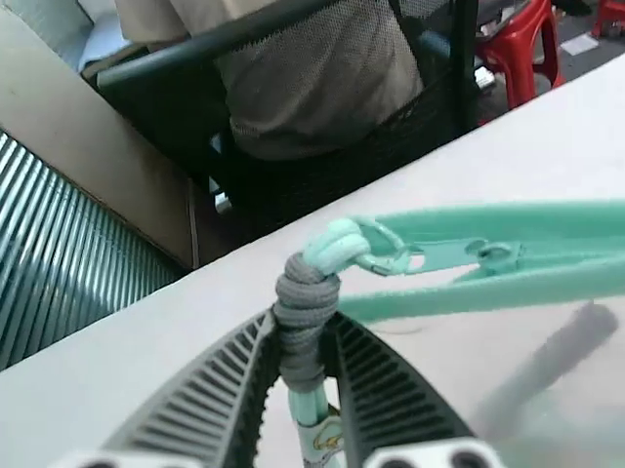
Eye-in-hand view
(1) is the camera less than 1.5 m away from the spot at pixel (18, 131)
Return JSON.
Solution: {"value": true}
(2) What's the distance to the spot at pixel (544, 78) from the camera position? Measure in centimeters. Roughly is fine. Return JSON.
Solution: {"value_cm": 146}
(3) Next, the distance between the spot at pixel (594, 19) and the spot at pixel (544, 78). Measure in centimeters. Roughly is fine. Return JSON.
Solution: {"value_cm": 61}
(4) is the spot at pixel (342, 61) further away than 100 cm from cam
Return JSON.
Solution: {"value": false}
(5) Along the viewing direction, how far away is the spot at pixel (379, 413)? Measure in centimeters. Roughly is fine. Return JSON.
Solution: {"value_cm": 9}
